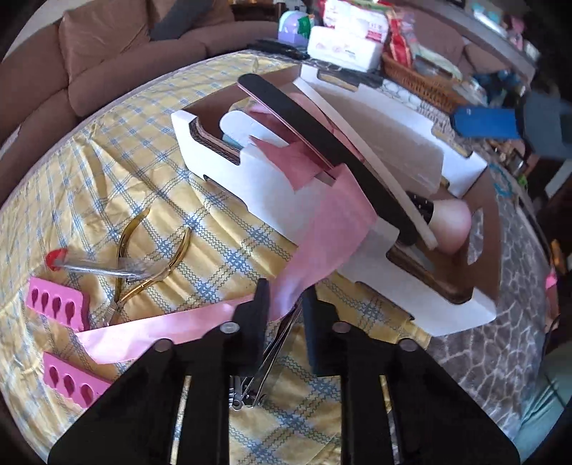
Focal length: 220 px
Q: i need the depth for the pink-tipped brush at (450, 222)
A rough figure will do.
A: 14cm
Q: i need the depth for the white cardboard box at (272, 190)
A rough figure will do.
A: 12cm
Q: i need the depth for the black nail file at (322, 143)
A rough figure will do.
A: 13cm
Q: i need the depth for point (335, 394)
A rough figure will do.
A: 10cm
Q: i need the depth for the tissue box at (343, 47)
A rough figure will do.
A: 36cm
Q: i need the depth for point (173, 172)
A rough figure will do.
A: 18cm
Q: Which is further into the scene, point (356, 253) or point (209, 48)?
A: point (209, 48)
